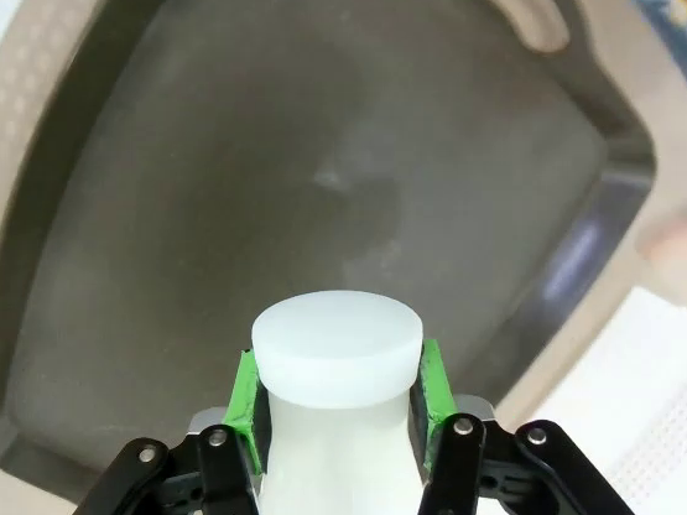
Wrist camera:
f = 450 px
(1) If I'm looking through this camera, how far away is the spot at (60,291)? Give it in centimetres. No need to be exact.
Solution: I'd say 21cm.
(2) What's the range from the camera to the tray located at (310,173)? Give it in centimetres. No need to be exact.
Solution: Its depth is about 20cm.
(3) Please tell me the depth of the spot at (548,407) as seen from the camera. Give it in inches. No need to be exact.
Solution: Roughly 10in.
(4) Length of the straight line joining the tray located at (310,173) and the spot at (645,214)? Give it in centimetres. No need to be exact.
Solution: About 19cm.
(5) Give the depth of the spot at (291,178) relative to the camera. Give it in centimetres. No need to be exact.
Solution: Around 20cm.
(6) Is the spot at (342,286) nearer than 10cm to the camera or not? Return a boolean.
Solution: false
